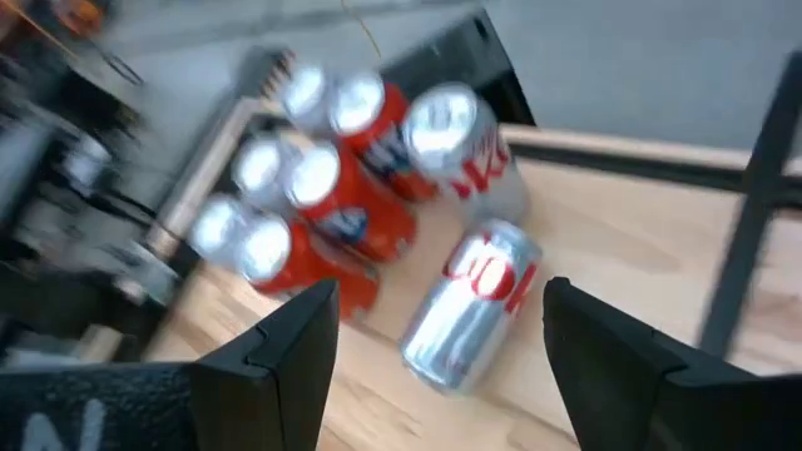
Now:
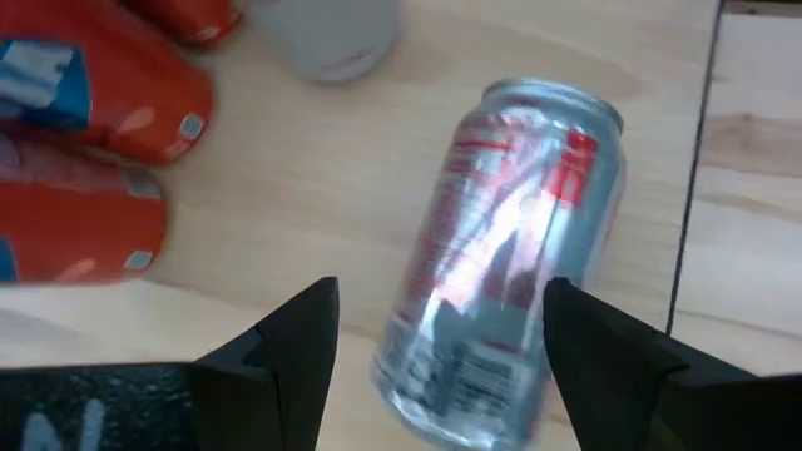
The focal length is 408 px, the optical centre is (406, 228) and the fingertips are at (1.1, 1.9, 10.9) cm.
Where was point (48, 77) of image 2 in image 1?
[355, 223]
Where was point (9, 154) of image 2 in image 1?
[332, 253]
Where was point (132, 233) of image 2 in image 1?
[358, 296]
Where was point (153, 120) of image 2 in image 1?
[385, 241]
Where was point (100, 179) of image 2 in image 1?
[356, 268]
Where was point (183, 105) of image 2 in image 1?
[400, 234]
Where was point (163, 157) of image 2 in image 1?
[384, 259]
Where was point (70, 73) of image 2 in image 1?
[363, 221]
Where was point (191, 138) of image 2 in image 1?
[399, 251]
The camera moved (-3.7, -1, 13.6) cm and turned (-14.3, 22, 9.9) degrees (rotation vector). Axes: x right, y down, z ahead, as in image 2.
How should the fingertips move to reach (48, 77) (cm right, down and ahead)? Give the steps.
Match in image 1: (355, 223)
Lens distortion: small
With the camera's turn undone = (355, 223) rotated by (14.3, -22, -9.9) degrees = (163, 136)
Shift in x = 163 - 48 = 115 px
Pixels from centre = 163 - 406 = -243 px
Depth = (focal length × move right - pixels from centre × move ahead) / shift = (408 × (-3.7) - (-243) × 13.6) / 115 = (-1509.6 - (-3304.8)) / 115 = 1795.2 / 115 = 15.6 cm
Right of the camera ≈ -13.9 cm
Down from the camera ≈ -5.9 cm
From the fingertips = (right, down, depth) - fingertips = (-13.9, -5.9, 15.6) - (1.1, 1.9, 10.9) = (-15.0, -7.8, 4.7) cm
Between the fingers? no
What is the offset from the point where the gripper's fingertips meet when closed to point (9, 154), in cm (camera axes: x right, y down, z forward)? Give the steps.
Match in image 1: (332, 253)
Lens distortion: small
With the camera's turn undone = (332, 253) rotated by (14.3, -22, -9.9) degrees = (143, 175)
Shift in x = 143 - 9 = 134 px
Pixels from centre = 143 - 406 = -263 px
Depth = (focal length × move right - pixels from centre × move ahead) / shift = (408 × (-3.7) - (-263) × 13.6) / 134 = (-1509.6 - (-3576.8)) / 134 = 2067.2 / 134 = 15.4 cm
Right of the camera ≈ -15.2 cm
Down from the camera ≈ -2.8 cm
From the fingertips = (right, down, depth) - fingertips = (-15.2, -2.8, 15.4) - (1.1, 1.9, 10.9) = (-16.3, -4.7, 4.5) cm
Between the fingers? no
